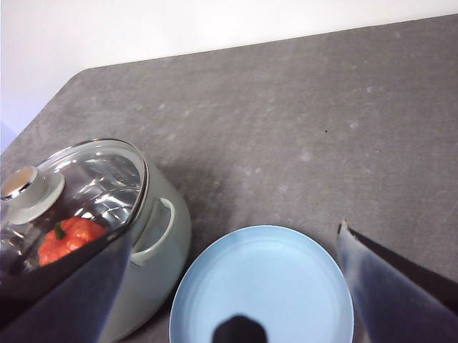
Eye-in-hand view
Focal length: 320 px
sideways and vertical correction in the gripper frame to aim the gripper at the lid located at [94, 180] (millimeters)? 198 mm left; 107 mm down
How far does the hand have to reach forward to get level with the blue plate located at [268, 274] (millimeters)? roughly 201 mm
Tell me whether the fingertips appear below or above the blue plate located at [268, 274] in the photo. above
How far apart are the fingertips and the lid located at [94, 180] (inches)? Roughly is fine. roughly 15 in
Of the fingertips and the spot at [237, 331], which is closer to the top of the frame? the fingertips
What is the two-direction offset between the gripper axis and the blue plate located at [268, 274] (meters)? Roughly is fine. 0.04 m right; 0.18 m down
